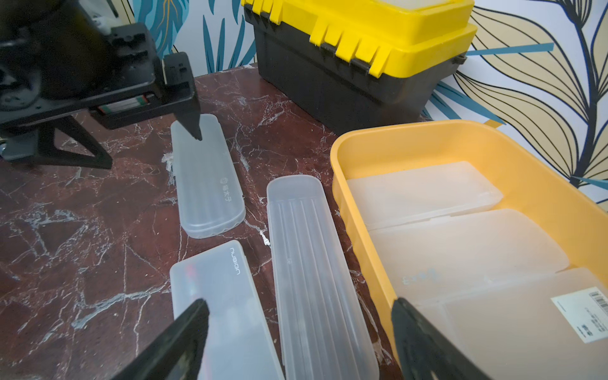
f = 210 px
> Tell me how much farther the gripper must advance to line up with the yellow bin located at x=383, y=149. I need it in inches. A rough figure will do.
For the fingertips to be even with the yellow bin located at x=383, y=149, the arm must advance 9 inches.
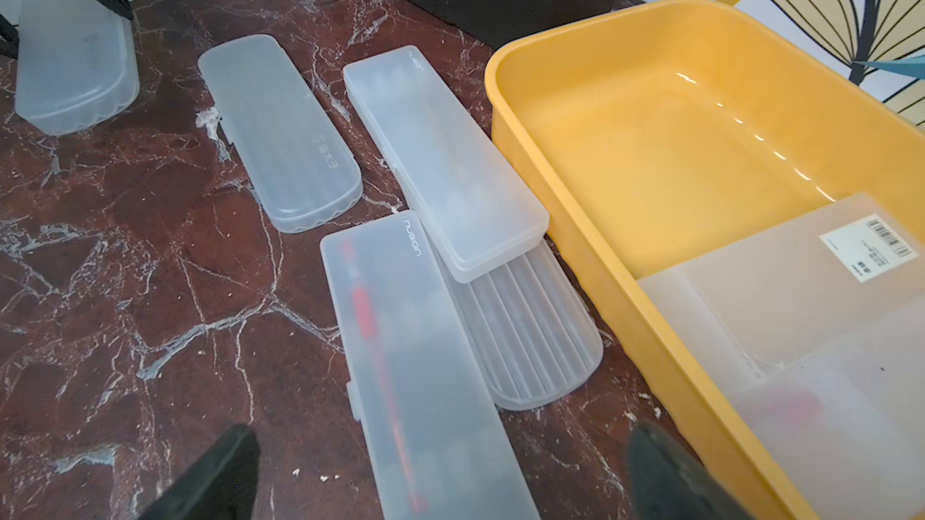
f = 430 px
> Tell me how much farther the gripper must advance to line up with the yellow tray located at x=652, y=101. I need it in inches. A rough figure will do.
For the fingertips to be even with the yellow tray located at x=652, y=101, the arm must advance 13 inches.
